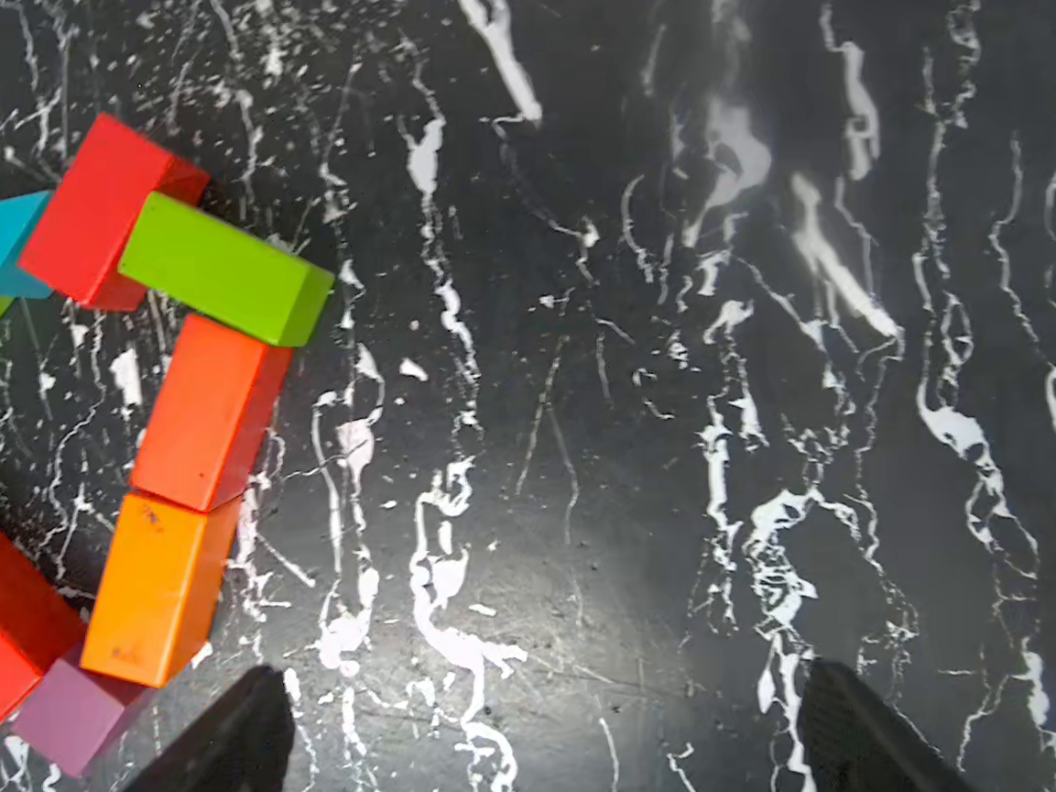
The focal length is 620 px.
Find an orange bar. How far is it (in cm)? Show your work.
Pixel: (157, 589)
Opposite edges: (135, 683), (182, 507)
Size in pixels = √((182 − 135)² + (683 − 507)²) = 182 px
Physical size ≈ 6.0 cm
Distance from the camera = focal length × physical size ÷ size in pixels = 620 × 6.0 ÷ 182 = 20.4 cm
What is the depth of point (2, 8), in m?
0.242
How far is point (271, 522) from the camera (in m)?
0.246
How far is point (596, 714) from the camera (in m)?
0.251
